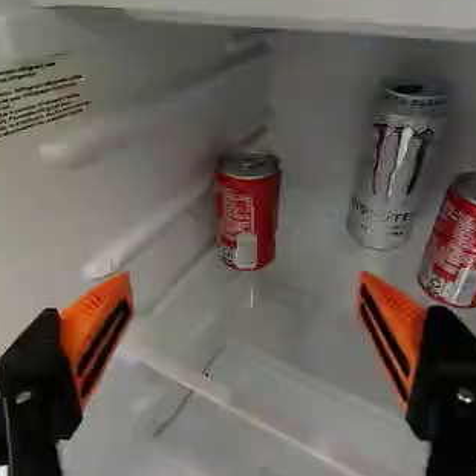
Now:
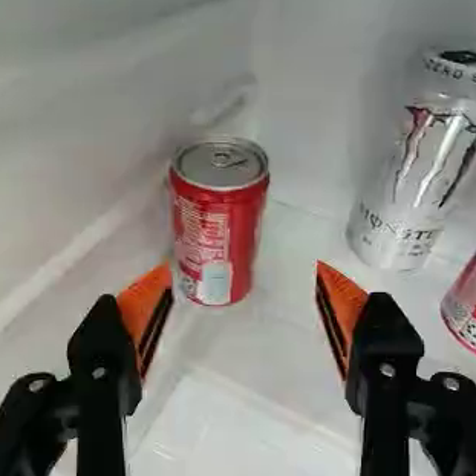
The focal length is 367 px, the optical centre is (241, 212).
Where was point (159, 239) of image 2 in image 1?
[208, 221]
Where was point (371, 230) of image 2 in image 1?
[362, 217]
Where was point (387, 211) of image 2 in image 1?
[371, 201]
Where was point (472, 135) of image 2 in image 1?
[419, 141]
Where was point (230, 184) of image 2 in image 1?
[254, 175]
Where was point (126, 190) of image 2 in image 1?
[187, 183]
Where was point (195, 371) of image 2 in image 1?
[234, 341]
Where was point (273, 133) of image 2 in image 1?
[284, 146]
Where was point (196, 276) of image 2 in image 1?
[232, 245]
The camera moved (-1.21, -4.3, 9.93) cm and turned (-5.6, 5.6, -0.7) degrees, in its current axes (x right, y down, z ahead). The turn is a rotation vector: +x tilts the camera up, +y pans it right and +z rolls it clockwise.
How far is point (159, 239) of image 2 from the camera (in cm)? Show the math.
Match in image 1: (208, 221)
Lens distortion: small
Corrected for the turn = (208, 221) rotated by (5.6, -5.6, 0.7) degrees = (171, 184)
Disparity in y = 184 − 239 = -55 px
Pixels from centre = 184 − 212 = -28 px
Depth = (focal length × move down − pixels from centre × move ahead) / disparity = (367 × (-4.3) − (-28) × 9.93) / (-55) = (-1578.1 − (-278.04)) / (-55) = -1300.06 / (-55) = 23.6 cm
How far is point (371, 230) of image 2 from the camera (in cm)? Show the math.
Match in image 1: (362, 217)
Lens distortion: small
Corrected for the turn = (362, 217) rotated by (5.6, -5.6, 0.7) degrees = (324, 183)
Disparity in x = 324 − 371 = -47 px
Pixels from centre = 324 − 241 = 83 px
Depth = (focal length × move right − pixels from centre × move ahead) / disparity = (367 × (-1.21) − 83 × 9.93) / (-47) = (-444.07 − 824.19) / (-47) = -1268.26 / (-47) = 27.0 cm
